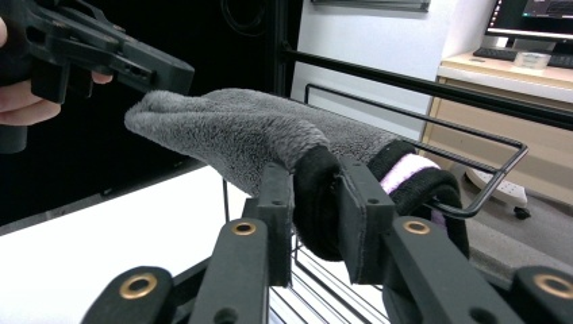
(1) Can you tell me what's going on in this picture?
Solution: A dark gripper is pinching a piece of soft fabric at a black wire rack, with another gripper at the upper left and a desk with a monitor and keyboard in the background.
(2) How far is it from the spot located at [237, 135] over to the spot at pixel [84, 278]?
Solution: 403 mm
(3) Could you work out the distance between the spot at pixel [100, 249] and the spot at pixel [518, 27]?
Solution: 1759 mm
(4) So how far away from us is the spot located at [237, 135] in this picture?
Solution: 128 mm
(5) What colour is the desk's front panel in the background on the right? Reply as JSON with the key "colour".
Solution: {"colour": "beige"}
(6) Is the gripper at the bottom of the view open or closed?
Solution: It is closed on a piece of fabric.
